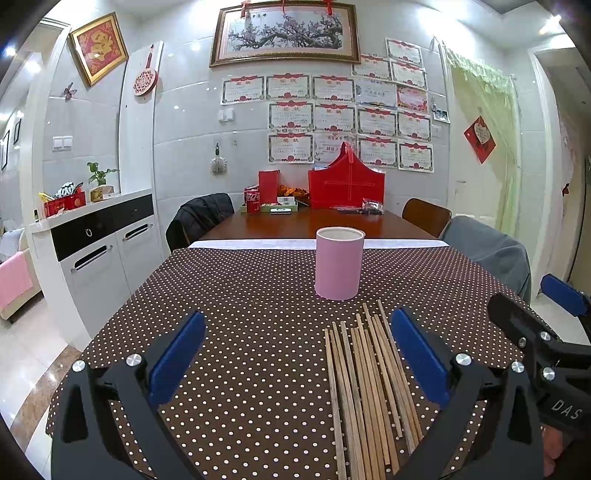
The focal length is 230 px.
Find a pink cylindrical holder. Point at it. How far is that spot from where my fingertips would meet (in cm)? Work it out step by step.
Where the fingertips would meet: at (297, 306), depth ≈ 13.1 cm
Pink cylindrical holder: at (339, 263), depth ≈ 36.2 cm
Ahead = object depth - fingertip depth = 36.2 - 13.1 = 23.1 cm
Right of the fingertips ≈ 6.7 cm
Down from the fingertips ≈ -0.9 cm
Distance = sqrt(ahead^2 + right^2 + down^2) = sqrt(23.1^2 + 6.7^2 + (-0.9)^2) = 24.1 cm
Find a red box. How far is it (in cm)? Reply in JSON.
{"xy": [345, 187], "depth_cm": 117.2}
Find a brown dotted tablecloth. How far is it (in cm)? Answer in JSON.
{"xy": [259, 295], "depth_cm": 39.6}
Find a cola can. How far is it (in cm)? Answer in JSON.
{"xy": [252, 199], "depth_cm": 105.5}
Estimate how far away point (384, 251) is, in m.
0.59
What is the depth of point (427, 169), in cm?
131.5
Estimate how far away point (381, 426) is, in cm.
15.6
